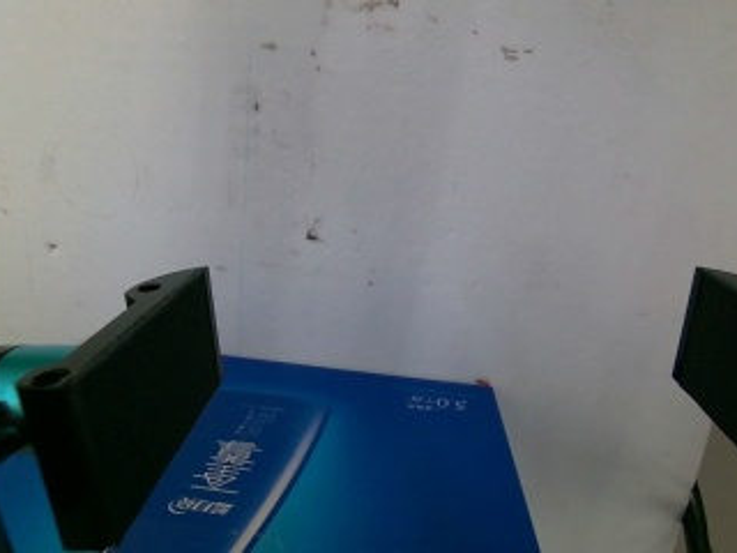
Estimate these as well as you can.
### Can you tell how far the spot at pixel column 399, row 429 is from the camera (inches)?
9.9 inches

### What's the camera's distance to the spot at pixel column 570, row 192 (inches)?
10.8 inches

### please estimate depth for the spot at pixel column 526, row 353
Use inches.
11.8 inches

